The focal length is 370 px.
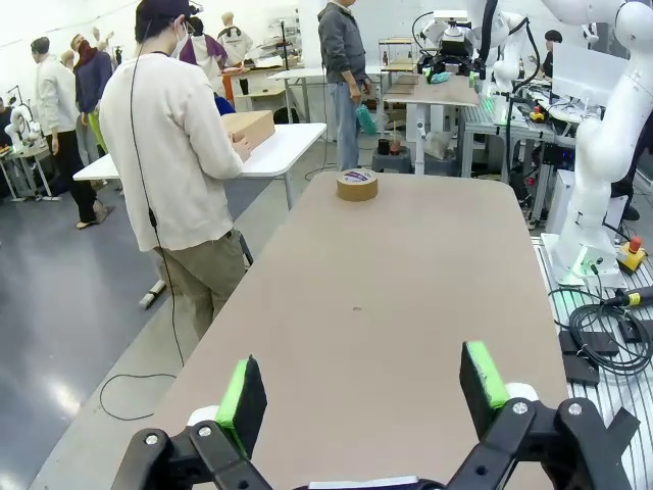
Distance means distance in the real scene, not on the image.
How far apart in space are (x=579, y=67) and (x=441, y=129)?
119.8cm

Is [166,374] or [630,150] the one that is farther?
[166,374]

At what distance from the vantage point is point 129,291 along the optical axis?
6.956 feet

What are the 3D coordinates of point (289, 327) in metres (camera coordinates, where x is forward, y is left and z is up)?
(0.610, 0.061, -0.130)

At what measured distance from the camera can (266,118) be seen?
1.468 metres

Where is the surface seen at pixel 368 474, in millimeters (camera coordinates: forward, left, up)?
(391, -53, -273)

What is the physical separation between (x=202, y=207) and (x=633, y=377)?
1165mm

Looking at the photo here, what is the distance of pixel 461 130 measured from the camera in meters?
2.169

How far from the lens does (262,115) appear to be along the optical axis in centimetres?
143.5

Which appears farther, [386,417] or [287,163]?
[287,163]

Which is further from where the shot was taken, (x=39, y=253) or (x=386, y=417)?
(x=39, y=253)

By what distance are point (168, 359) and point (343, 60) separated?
1998 mm

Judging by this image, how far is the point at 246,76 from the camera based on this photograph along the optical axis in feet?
12.476

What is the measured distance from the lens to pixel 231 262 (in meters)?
1.145

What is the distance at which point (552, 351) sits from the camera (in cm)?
50.3

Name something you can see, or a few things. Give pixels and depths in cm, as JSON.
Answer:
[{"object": "bare tabletop", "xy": [408, 306], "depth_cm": 62.3}, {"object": "cardboard box", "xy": [248, 127], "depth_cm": 135.0}, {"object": "person", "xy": [179, 163], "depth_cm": 91.3}]

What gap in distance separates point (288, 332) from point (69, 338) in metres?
1.908

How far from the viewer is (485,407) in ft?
0.312
